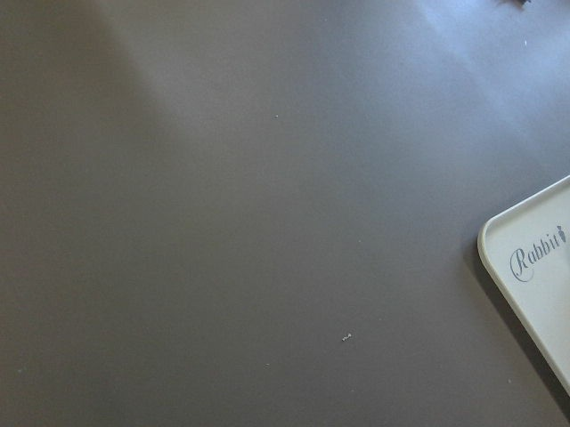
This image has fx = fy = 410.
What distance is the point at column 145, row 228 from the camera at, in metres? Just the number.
0.290
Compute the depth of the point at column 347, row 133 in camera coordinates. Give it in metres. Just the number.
0.376
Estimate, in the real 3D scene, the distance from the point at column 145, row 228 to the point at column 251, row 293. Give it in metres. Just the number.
0.087
